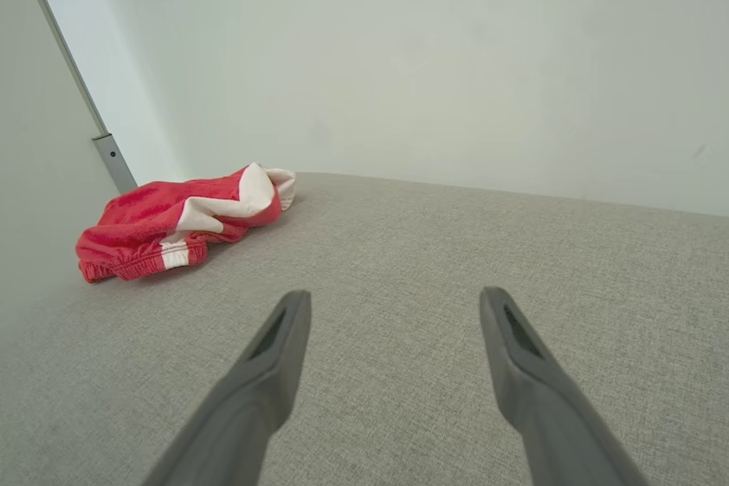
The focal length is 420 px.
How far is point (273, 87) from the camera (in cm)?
78.2
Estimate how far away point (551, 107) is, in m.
0.529
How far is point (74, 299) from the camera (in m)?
0.375
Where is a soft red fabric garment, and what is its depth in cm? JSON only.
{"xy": [158, 226], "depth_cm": 34.2}
